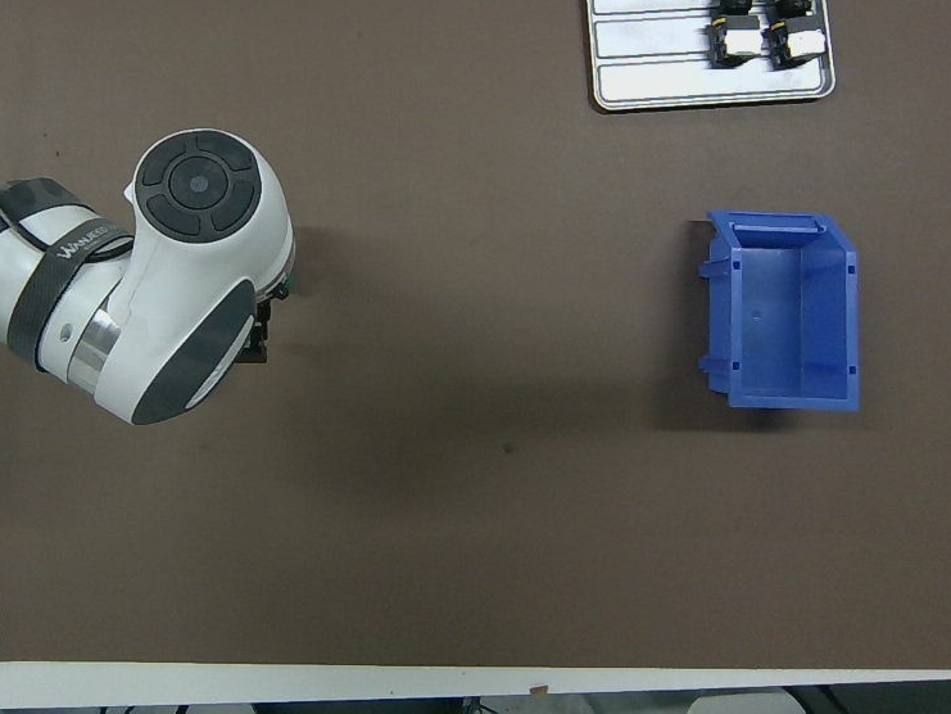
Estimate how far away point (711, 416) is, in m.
0.842
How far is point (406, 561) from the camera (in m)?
0.824
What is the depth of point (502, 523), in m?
0.837
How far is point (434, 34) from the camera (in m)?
0.874
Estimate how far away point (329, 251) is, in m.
0.851
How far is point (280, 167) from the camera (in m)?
0.861
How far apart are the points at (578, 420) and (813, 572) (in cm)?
26.2
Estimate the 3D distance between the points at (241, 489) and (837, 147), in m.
0.670
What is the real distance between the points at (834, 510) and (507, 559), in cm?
31.7
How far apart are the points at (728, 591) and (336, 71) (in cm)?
62.0
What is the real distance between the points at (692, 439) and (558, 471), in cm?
13.2
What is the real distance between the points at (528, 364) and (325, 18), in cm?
39.4
